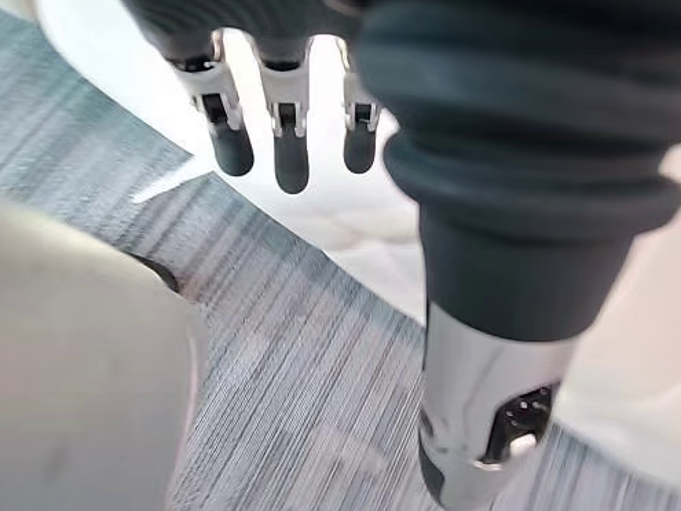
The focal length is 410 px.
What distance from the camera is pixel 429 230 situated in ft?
0.223

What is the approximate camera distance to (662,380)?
417 millimetres

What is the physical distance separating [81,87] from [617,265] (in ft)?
2.150

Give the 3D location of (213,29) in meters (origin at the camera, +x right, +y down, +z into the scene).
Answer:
(-0.024, -0.042, 0.080)

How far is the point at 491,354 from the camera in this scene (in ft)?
0.241

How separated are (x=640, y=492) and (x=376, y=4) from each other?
4.490ft

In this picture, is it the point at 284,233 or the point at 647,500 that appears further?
the point at 647,500

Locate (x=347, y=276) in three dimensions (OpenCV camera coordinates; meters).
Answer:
(0.011, 0.033, 0.662)

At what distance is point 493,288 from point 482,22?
38 millimetres

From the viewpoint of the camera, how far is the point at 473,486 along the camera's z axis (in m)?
0.096

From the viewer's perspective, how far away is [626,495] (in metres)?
0.977

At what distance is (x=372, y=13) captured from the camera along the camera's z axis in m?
0.058

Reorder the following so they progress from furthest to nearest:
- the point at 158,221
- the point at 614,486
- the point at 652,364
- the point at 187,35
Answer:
the point at 614,486, the point at 158,221, the point at 652,364, the point at 187,35

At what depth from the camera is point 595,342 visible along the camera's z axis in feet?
1.288

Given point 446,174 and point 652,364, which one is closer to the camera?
point 446,174

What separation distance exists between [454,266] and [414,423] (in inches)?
27.56

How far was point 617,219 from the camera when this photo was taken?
0.191 ft

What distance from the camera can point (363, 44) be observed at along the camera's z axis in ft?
0.203

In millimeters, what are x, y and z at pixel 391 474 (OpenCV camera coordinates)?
(84, 359, 674)

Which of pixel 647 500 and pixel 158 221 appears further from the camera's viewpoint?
pixel 647 500

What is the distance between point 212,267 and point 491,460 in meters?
0.531

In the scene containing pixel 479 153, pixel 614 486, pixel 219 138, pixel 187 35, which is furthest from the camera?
pixel 614 486

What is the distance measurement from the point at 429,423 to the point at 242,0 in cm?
8.8
